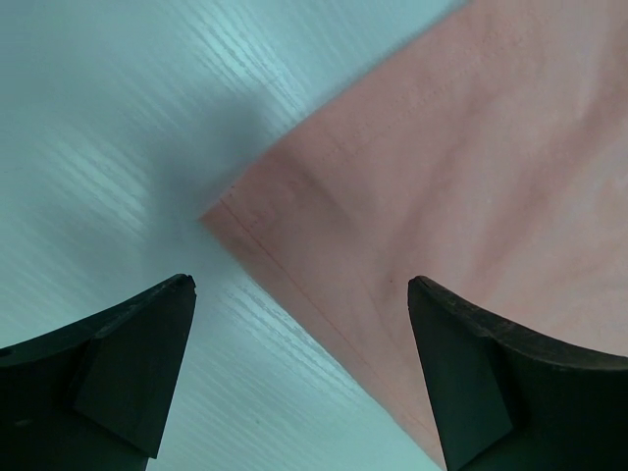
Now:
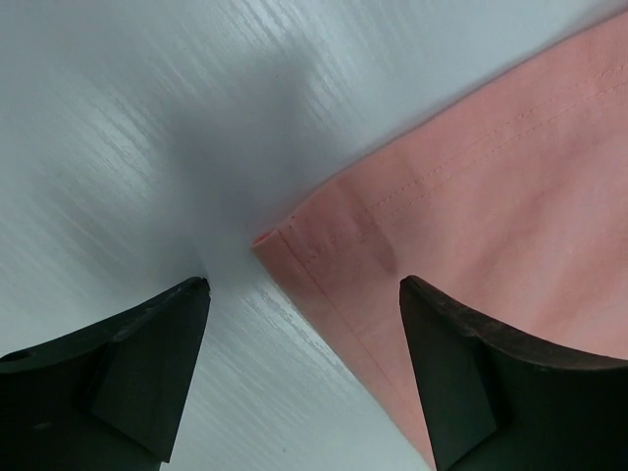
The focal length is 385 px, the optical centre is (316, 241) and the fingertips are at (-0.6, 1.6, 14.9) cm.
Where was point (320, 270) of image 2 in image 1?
[263, 234]
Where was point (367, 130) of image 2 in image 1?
[291, 105]
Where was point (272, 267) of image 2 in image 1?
[218, 233]
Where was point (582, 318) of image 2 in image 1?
[510, 261]
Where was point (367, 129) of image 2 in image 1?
[291, 104]
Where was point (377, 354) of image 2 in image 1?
[329, 313]
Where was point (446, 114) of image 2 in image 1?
[357, 87]
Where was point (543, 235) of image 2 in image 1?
[460, 187]
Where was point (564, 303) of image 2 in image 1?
[492, 249]
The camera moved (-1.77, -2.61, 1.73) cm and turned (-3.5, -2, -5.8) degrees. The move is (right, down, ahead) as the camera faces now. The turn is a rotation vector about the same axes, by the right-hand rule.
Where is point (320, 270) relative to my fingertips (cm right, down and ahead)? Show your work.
Match in image 1: (263, 234)
Lens distortion: small
With the camera's turn undone = (263, 234) rotated by (3.5, 2, 5.8) degrees = (279, 206)
Shift in y = 206 - 270 = -64 px
Pixels from centre = 206 - 241 = -35 px
Depth = (focal length · move down - pixels from centre · move ahead) / shift = (385 · (-2.61) - (-35) · 1.73) / (-64) = (-1004.85 - (-60.55)) / (-64) = -944.3 / (-64) = 14.8 cm
Right of the camera = (x - centre x) · depth / focal length = (320 - 316) · 14.8 / 385 = 0.2 cm
Down from the camera = (y - centre y) · depth / focal length = (270 - 241) · 14.8 / 385 = 1.1 cm
From the fingertips = (right, down, depth) - fingertips = (0.2, 1.1, 14.8) - (-0.6, 1.6, 14.9) = (0.8, -0.5, -0.1) cm
If I closed now, would that point be between the fingertips? yes
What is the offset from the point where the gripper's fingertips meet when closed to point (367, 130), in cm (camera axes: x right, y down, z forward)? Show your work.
Match in image 1: (291, 105)
Lens distortion: small
With the camera's turn undone = (291, 105) rotated by (3.5, 2, 5.8) degrees = (319, 77)
Shift in y = 77 - 130 = -53 px
Pixels from centre = 77 - 241 = -164 px
Depth = (focal length · move down - pixels from centre · move ahead) / shift = (385 · (-2.61) - (-164) · 1.73) / (-53) = (-1004.85 - (-283.72)) / (-53) = -721.13 / (-53) = 13.6 cm
Right of the camera = (x - centre x) · depth / focal length = (367 - 316) · 13.6 / 385 = 1.8 cm
Down from the camera = (y - centre y) · depth / focal length = (130 - 241) · 13.6 / 385 = -3.9 cm
From the fingertips = (right, down, depth) - fingertips = (1.8, -3.9, 13.6) - (-0.6, 1.6, 14.9) = (2.4, -5.5, -1.3) cm
If I closed now, would that point be between the fingertips? no
